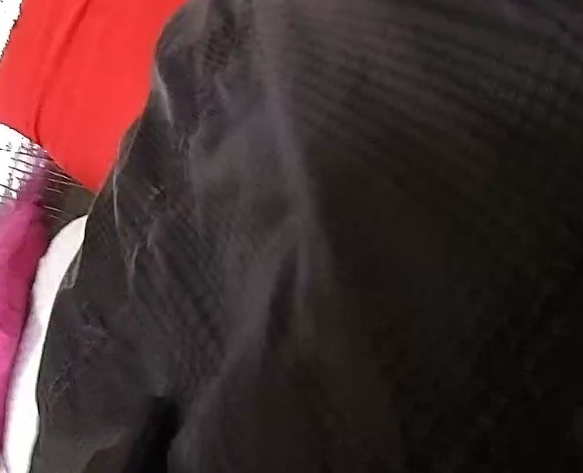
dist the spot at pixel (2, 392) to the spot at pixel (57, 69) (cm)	46.5
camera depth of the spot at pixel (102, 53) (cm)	57.7
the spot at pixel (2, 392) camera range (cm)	52.7
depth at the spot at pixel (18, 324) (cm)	50.5
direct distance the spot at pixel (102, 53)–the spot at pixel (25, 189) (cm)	39.2
